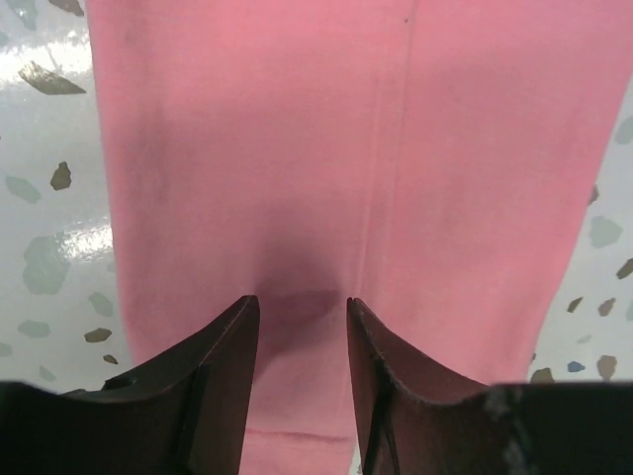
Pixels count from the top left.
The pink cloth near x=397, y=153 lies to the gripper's right.
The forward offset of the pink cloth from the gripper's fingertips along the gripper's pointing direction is 4.5 cm.
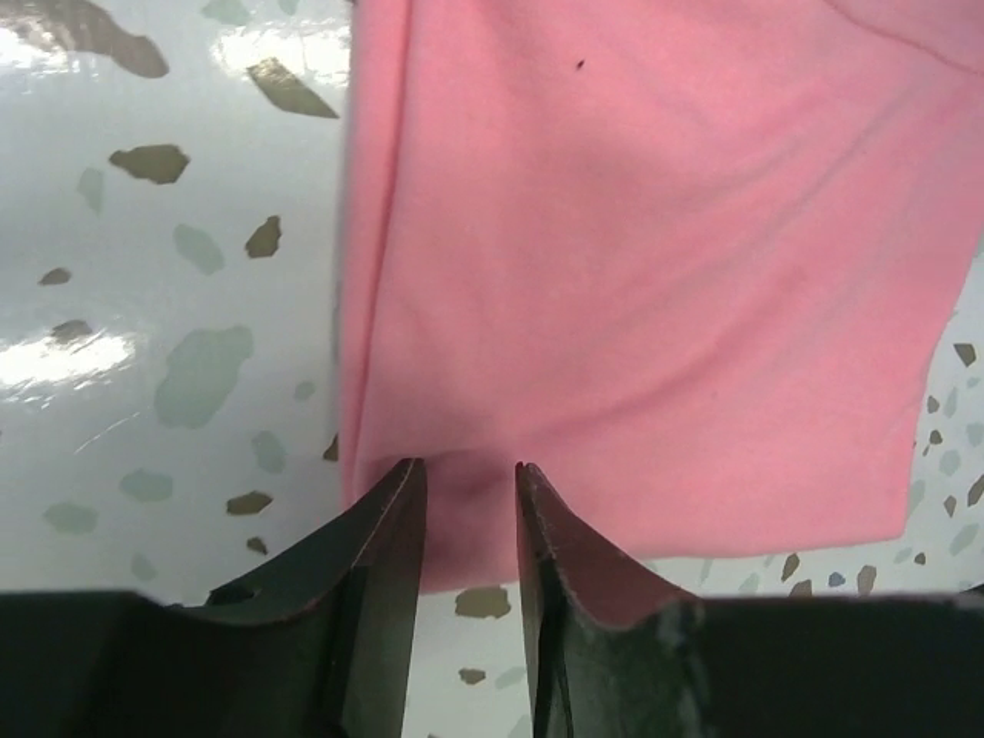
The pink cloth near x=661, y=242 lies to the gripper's right.
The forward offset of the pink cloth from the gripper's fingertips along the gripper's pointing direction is 5.4 cm.
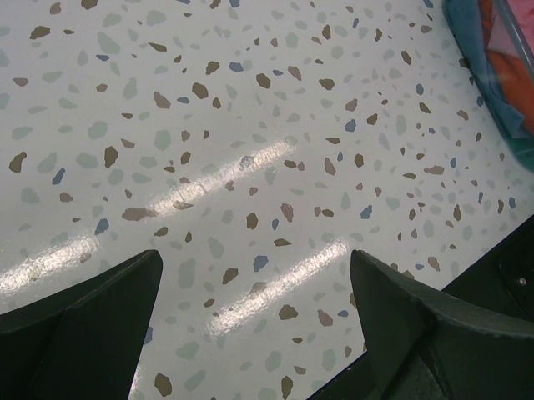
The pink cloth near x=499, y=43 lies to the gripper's right.
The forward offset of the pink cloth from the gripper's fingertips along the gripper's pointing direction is 33.4 cm.
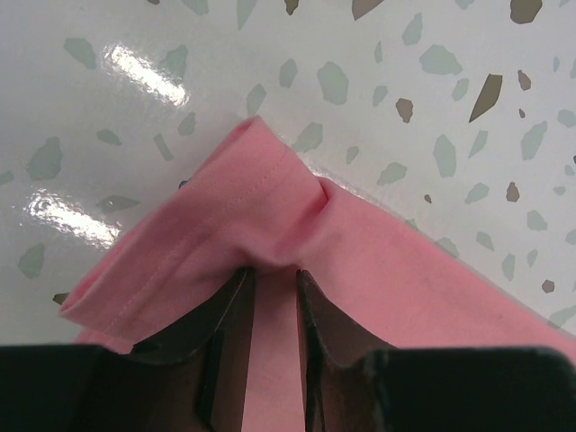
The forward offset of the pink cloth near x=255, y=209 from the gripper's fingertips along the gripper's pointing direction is 1.6 cm.
